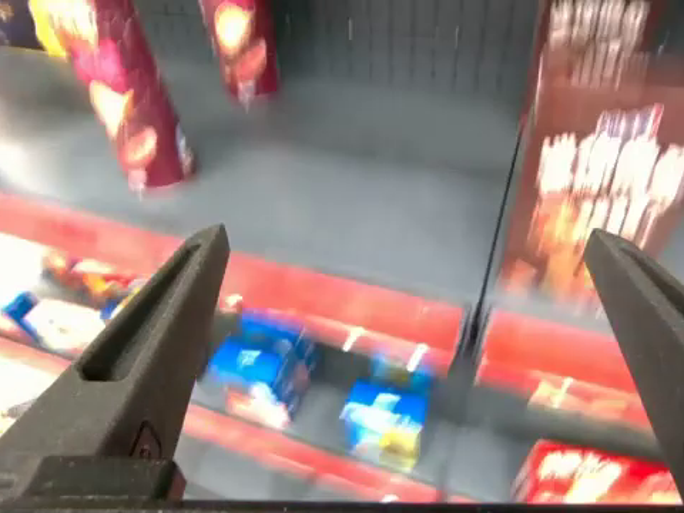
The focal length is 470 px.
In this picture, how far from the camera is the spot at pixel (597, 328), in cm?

Close to 31.0 cm.

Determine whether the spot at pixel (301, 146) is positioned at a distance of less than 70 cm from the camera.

yes

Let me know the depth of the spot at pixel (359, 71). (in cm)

I'd say 55.5 cm.

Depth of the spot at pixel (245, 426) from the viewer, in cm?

Roughly 70.8 cm from the viewpoint.

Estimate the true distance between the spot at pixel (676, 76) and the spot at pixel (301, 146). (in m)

I'd say 0.326 m.

